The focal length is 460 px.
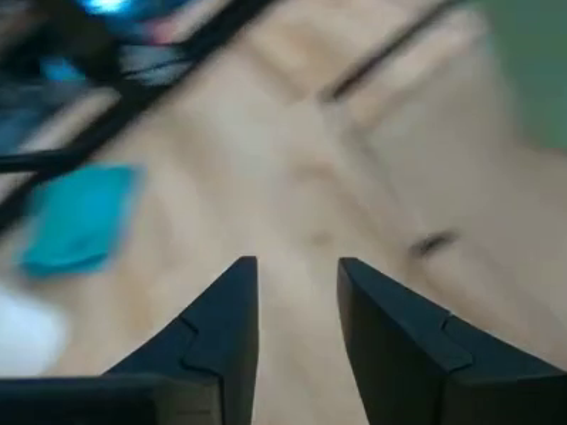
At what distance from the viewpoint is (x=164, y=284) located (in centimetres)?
47.3

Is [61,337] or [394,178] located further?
[61,337]

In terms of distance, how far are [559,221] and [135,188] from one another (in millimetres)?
460

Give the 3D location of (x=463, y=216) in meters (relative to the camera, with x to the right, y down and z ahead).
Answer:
(0.139, 0.003, 0.361)

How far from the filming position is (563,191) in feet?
1.101

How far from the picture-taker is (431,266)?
35.2 centimetres

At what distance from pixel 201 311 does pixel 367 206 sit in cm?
34.2

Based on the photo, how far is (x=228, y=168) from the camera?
20.37 inches

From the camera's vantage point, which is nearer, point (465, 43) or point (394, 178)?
point (394, 178)

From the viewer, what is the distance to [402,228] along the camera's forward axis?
0.380 m

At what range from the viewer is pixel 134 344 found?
0.452 m

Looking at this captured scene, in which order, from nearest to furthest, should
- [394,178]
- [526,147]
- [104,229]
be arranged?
[526,147], [394,178], [104,229]

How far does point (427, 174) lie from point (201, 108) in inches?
12.83

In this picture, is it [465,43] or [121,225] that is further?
[121,225]

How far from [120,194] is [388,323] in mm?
549

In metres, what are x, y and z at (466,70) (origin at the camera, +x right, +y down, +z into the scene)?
(0.170, -0.132, 0.431)

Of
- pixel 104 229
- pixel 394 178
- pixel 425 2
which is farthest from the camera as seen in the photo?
pixel 104 229

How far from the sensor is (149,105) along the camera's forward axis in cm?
66.1

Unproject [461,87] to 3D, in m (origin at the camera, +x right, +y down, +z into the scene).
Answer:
(0.162, -0.114, 0.424)

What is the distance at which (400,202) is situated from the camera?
39.3cm

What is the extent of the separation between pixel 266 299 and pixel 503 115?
25.3 centimetres

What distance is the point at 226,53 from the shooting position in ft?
2.090

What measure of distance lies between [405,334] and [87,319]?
0.501 m
